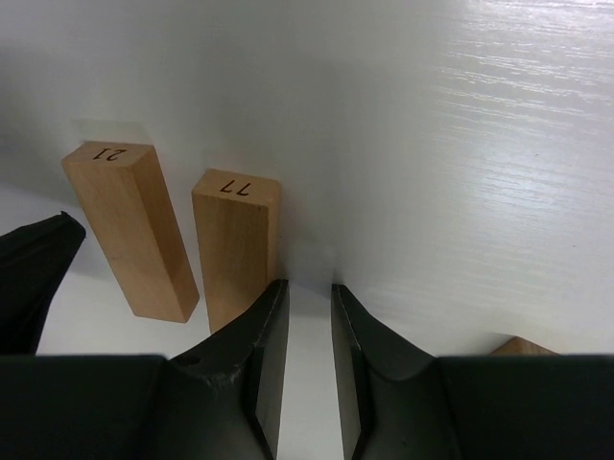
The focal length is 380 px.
### What's the camera's distance to the point at (198, 282), in m? No need to be exact. Just the number.
0.16

### What's the depth of the point at (566, 287) in this frame, in m? No need to be exact. Just the number.
0.13

### The point at (198, 282) from the point at (429, 230), distance, in m? No need to be exact. Just the number.
0.10

### Is the gap between the camera and the point at (116, 187) smaller than 0.2 m?
Yes

### Please report the distance between the lens and the point at (50, 102). Measure in m. No need to be exact. Just the number.
0.12

### nearer the camera? the point at (429, 230) or the point at (301, 440)
point at (429, 230)

